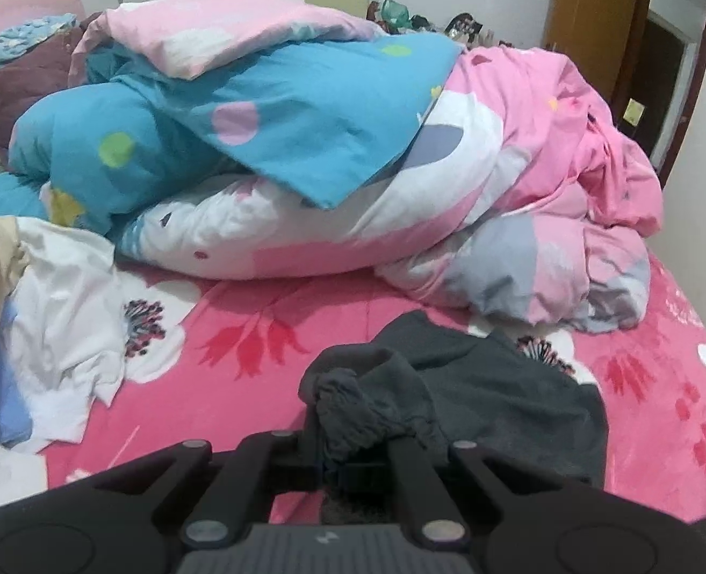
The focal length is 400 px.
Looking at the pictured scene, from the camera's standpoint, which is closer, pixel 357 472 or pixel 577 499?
pixel 577 499

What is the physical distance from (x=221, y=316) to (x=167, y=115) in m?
0.273

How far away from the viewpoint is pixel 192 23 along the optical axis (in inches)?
15.18

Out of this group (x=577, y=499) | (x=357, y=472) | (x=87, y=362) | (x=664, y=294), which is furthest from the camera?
(x=664, y=294)

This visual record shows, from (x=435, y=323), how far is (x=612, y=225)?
1.492 ft

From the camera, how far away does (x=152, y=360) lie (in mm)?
436

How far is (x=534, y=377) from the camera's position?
1.493 ft

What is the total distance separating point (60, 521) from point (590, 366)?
0.648m

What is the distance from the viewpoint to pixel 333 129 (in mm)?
381

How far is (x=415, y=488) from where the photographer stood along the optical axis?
70 millimetres

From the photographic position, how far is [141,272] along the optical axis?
542mm

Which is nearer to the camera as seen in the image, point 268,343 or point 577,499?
point 577,499

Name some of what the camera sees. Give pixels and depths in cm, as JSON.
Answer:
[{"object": "pink floral bedsheet", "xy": [226, 382], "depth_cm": 44.2}, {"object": "dark grey garment", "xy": [510, 399], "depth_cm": 43.1}, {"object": "white shirt", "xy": [58, 318], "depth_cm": 36.1}]

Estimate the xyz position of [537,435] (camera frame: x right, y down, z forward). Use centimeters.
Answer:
(21.8, 16.9, 40.8)

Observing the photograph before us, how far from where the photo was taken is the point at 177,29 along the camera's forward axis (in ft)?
1.243

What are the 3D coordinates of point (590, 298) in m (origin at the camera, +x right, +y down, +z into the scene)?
(0.358, 0.012, 0.524)

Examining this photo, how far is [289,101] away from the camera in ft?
1.243

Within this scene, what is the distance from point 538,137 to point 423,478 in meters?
0.538
